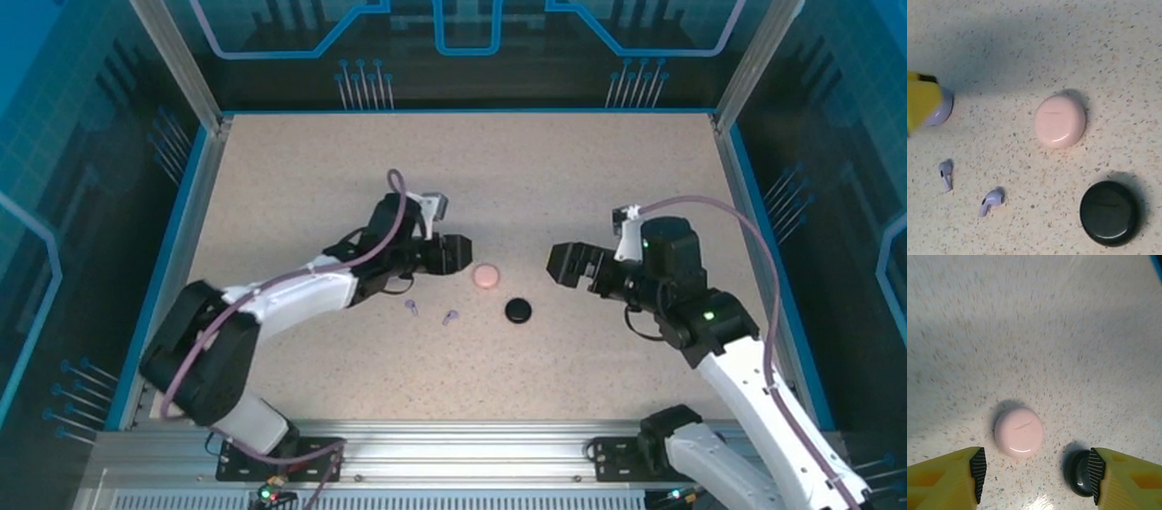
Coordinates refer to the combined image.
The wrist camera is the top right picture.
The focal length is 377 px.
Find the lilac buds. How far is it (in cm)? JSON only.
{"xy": [990, 200], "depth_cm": 35.8}
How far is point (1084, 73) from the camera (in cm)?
35.0
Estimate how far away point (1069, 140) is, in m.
0.323
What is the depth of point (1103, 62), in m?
0.342
